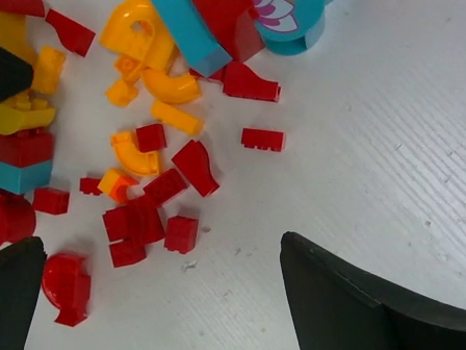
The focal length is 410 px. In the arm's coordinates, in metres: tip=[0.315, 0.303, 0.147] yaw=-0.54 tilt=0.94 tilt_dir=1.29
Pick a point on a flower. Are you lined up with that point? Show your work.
Flower: at (274, 9)
Going straight down, the gripper lands at: (229, 223)
Offset right in the image: about 0.034 m
Offset up in the image: about 0.115 m
Image right, in the arm's axes = (cos(yaw), sin(yaw)) = (cos(-0.54), sin(-0.54)) = (0.858, -0.514)
Image up, in the arm's axes = (-sin(yaw), cos(yaw)) = (0.514, 0.858)
Move = offset right * image right + offset up * image up = 0.034 * (0.858, -0.514) + 0.115 * (0.514, 0.858) = (0.088, 0.081) m
Target = tip + move = (0.315, 0.303) + (0.088, 0.081) = (0.403, 0.384) m
Distance to move = sqrt(0.088^2 + 0.081^2) = 0.120 m
Lined up (within 0.02 m)? 0.120 >= 0.02, so no
